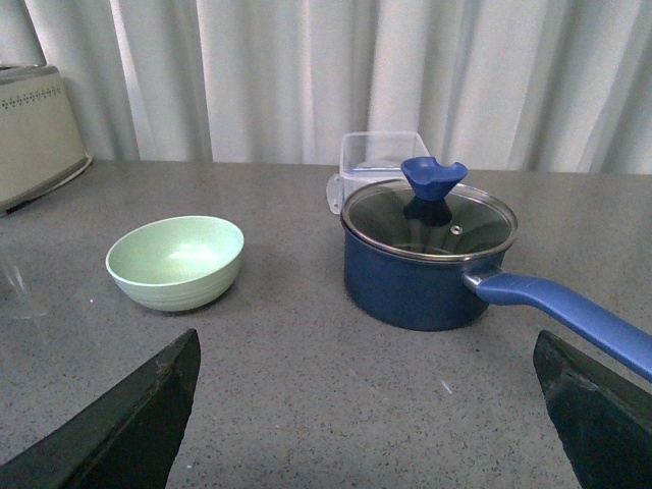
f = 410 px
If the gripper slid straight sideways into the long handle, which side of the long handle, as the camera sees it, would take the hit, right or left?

left

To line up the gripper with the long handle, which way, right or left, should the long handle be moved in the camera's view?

left

